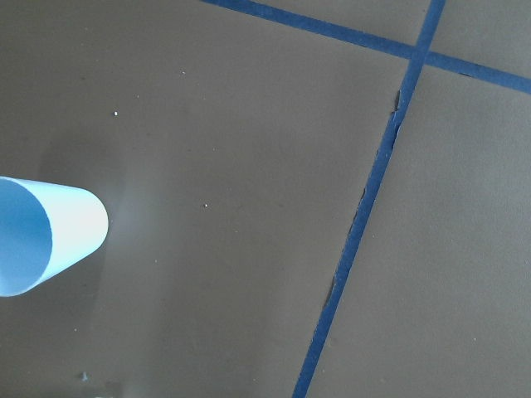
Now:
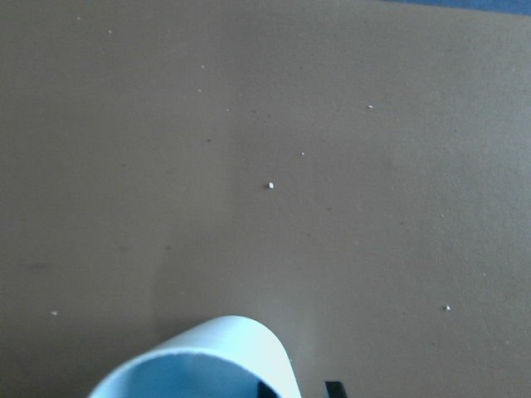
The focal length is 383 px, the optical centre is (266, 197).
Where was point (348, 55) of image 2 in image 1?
[176, 35]
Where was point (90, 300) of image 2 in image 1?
[3, 166]
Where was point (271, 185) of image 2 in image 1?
[116, 113]
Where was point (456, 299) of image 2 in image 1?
[212, 201]
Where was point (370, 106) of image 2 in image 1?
[183, 72]
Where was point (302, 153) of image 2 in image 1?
[137, 96]
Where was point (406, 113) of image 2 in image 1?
[204, 80]
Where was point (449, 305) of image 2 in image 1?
[207, 204]
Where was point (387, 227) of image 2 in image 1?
[180, 151]
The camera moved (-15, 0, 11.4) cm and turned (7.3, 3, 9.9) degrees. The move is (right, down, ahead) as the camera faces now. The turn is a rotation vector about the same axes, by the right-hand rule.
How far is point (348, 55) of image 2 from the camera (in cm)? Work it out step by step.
In image 1: (176, 35)
Lens distortion: small
With the camera's turn undone = (176, 35) rotated by (-7.3, -3, -9.9) degrees = (137, 106)
Disparity in x = 137 - 348 = -211 px
Pixels from centre = 137 - 266 = -129 px
Depth = (focal length * move right - pixels from centre * move ahead) / disparity = (383 * (-15) - (-129) * 11.4) / (-211) = (-5745 - (-1470.6)) / (-211) = -4274.4 / (-211) = 20.3 cm
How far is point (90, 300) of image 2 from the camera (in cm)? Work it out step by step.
In image 1: (3, 166)
Lens distortion: small
With the camera's turn undone = (3, 166) rotated by (-7.3, -3, -9.9) degrees = (-26, 264)
Disparity in x = -26 - 90 = -116 px
Pixels from centre = -26 - 266 = -292 px
Depth = (focal length * move right - pixels from centre * move ahead) / disparity = (383 * (-15) - (-292) * 11.4) / (-116) = (-5745 - (-3328.8)) / (-116) = -2416.2 / (-116) = 20.8 cm
